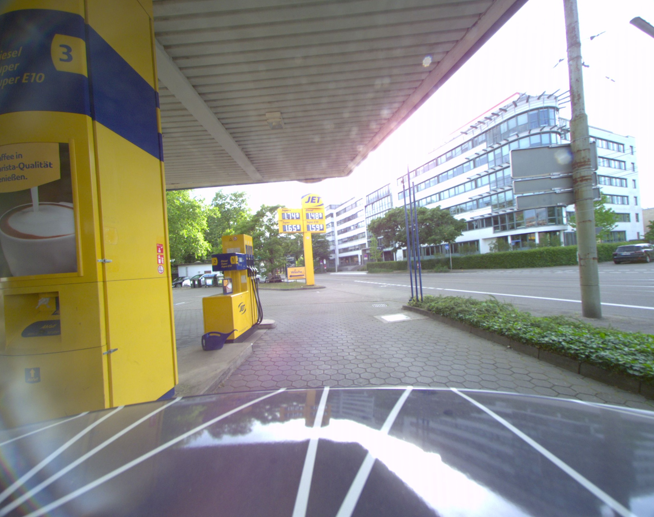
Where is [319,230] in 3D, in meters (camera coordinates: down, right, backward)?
(-2.36, -0.62, -21.26)

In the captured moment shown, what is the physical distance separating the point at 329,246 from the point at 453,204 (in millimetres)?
35370

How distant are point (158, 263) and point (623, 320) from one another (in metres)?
10.5

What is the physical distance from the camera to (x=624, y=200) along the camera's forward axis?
43.6 metres

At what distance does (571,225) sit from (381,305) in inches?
1355

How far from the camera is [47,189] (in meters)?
1.76

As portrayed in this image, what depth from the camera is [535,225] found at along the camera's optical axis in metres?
31.2

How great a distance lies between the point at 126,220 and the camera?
7.57ft

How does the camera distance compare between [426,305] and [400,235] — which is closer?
[426,305]

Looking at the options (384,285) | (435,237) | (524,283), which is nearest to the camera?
(524,283)

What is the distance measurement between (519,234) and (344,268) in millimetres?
44097

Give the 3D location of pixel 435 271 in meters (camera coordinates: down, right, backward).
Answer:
(1.65, 13.52, -30.56)

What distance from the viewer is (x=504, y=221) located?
3906 centimetres

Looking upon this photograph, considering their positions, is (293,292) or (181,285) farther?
(181,285)

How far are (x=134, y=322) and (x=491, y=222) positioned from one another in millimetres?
43213

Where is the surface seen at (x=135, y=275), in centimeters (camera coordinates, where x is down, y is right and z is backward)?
(16, -183, -235)

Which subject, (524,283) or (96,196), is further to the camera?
(524,283)

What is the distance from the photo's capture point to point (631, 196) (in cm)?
4466

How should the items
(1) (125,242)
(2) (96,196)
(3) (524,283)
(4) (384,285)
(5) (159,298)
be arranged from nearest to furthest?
(2) (96,196)
(1) (125,242)
(5) (159,298)
(3) (524,283)
(4) (384,285)

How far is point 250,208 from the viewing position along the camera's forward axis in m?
61.0

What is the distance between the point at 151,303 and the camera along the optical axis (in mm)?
2539

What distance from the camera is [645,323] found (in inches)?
239

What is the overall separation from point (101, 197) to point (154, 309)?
1.15 meters
